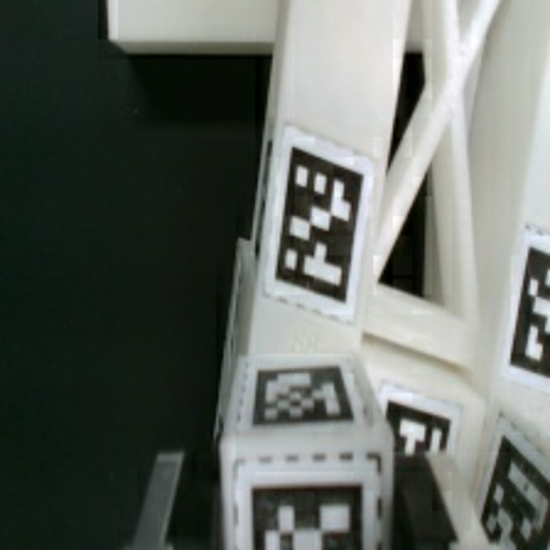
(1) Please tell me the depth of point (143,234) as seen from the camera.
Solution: 19.0 centimeters
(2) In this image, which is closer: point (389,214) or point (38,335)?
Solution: point (389,214)
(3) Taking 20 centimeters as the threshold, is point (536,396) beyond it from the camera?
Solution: nope
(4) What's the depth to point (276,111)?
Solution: 10.5 centimeters
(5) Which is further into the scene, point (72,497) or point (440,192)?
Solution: point (72,497)
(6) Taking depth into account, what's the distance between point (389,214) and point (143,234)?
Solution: 12.3 centimeters
